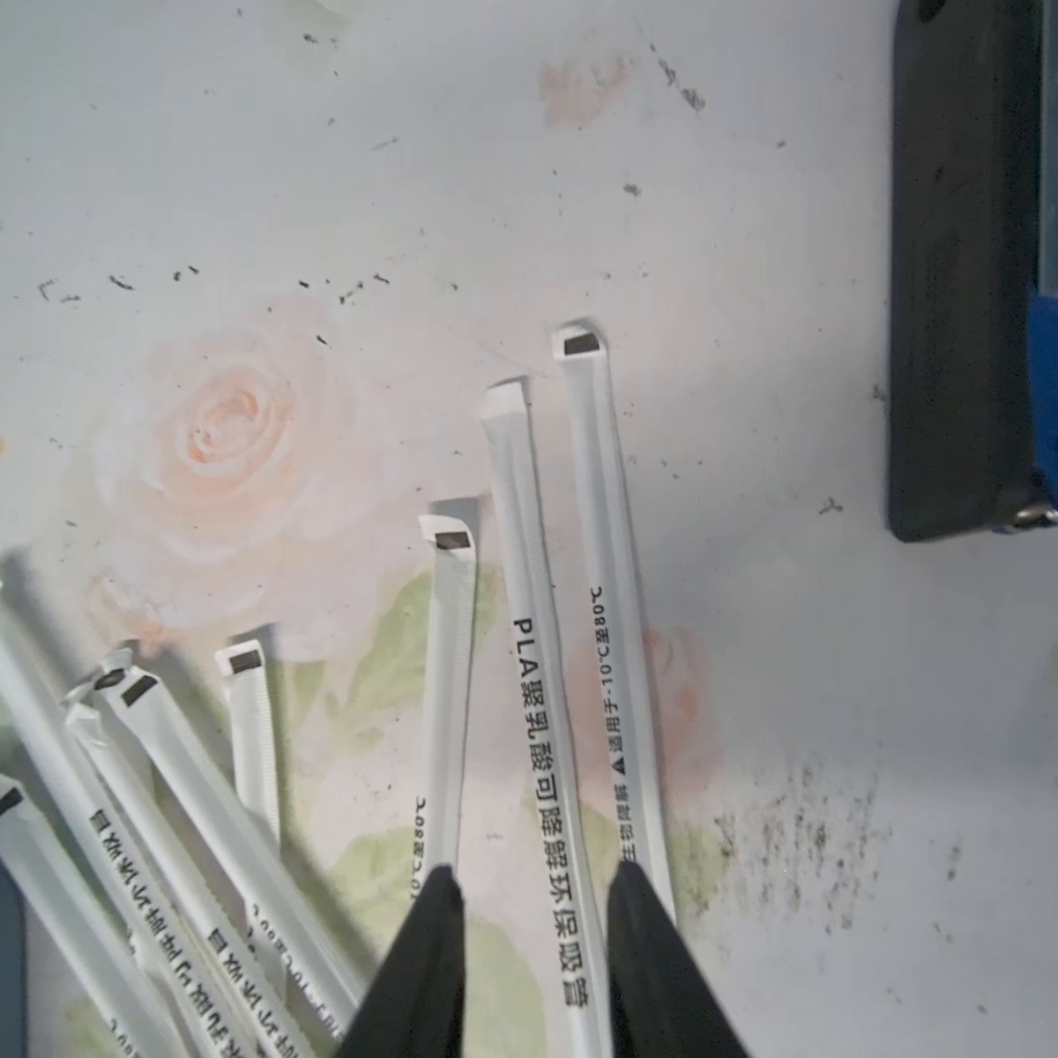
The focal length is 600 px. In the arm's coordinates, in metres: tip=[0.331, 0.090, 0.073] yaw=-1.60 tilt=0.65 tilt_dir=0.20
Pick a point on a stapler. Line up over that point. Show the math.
Stapler: at (1054, 100)
Going straight down, the gripper lands at: (564, 795)
Offset right in the image ≈ 0.119 m
Offset up in the image ≈ 0.156 m
Image right, in the arm's axes = (cos(yaw), sin(yaw)) = (cos(-1.60), sin(-1.60)) = (-0.029, -1.000)
Image up, in the arm's axes = (-sin(yaw), cos(yaw)) = (1.000, -0.029)
Move = offset right · image right + offset up · image up = 0.119 · (-0.029, -1.000) + 0.156 · (1.000, -0.029) = (0.153, -0.124) m
New position = tip + move = (0.331, 0.090) + (0.153, -0.124) = (0.484, -0.034) m
Distance to move = √(0.153² + (-0.124)²) = 0.197 m
Already lined up (within 0.02 m)? 0.197 ≥ 0.02, so no
